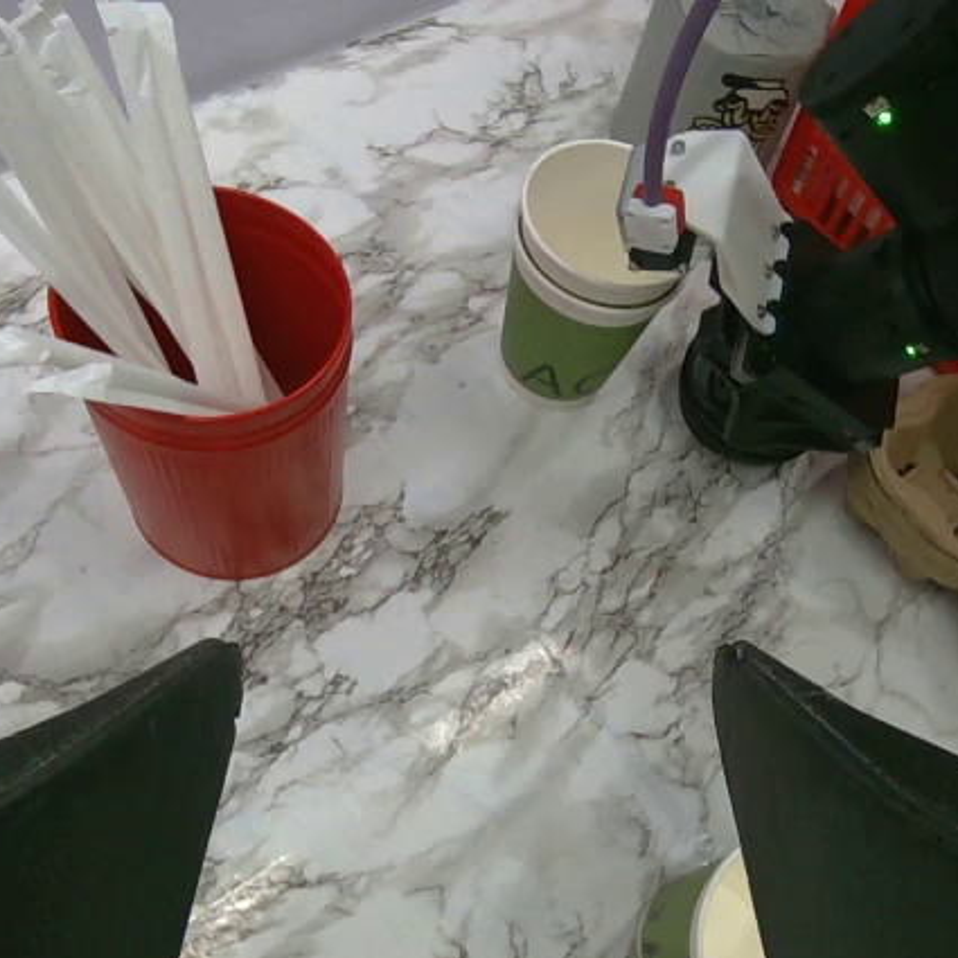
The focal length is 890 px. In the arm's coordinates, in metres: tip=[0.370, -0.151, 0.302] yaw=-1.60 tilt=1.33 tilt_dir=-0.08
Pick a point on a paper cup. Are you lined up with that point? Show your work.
Paper cup: pixel (702, 956)
Spot straight below the gripper: (381, 861)
Offset right in the image ~ 0.107 m
Offset up in the image ~ -0.042 m
Image right, in the arm's axes = (cos(yaw), sin(yaw)) = (cos(-1.60), sin(-1.60)) = (-0.029, -1.000)
Image up, in the arm's axes = (-sin(yaw), cos(yaw)) = (1.000, -0.029)
Move = offset right * image right + offset up * image up = 0.107 * (-0.029, -1.000) + (-0.042) * (1.000, -0.029) = (-0.045, -0.106) m
Target = tip + move = (0.370, -0.151) + (-0.045, -0.106) = (0.325, -0.257) m
Length of the move = sqrt((-0.045)**2 + (-0.106)**2) = 0.115 m
Lined up (within 0.02 m)? 0.115 >= 0.02, so no
